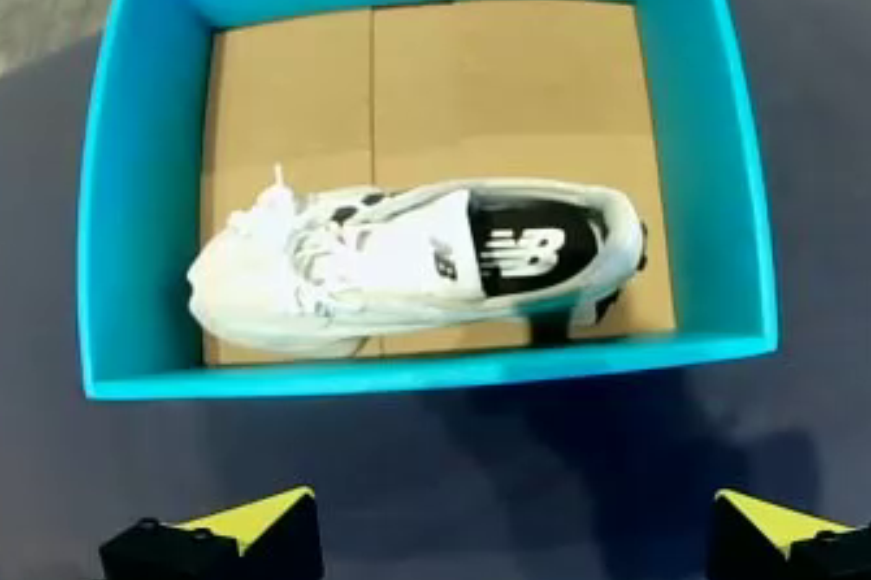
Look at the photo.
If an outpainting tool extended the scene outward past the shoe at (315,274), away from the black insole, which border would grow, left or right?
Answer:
left
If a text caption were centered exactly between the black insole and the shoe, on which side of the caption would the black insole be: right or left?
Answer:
right
